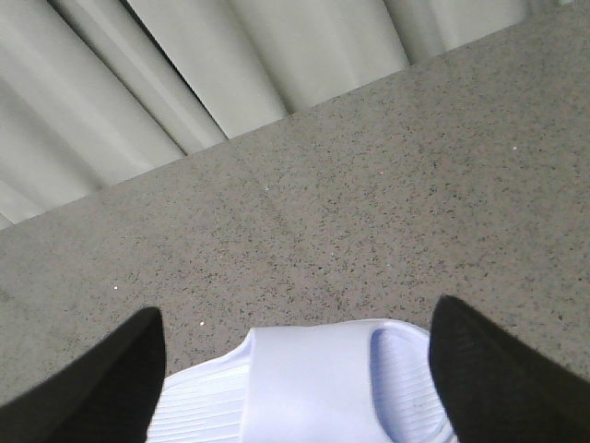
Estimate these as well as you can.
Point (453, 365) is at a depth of 10.2 cm.
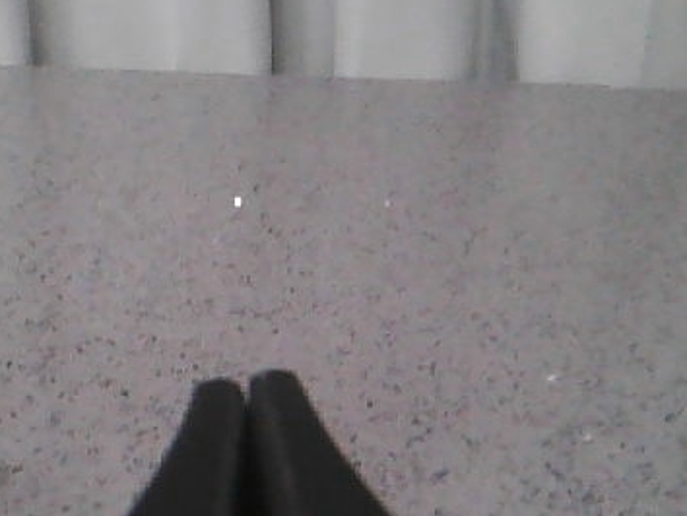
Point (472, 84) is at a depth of 64.7 cm.
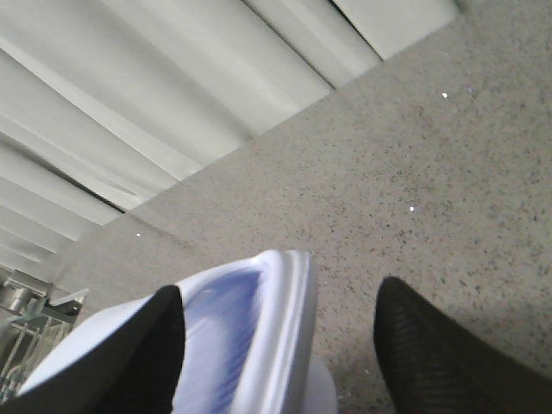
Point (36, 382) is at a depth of 19.3 cm.
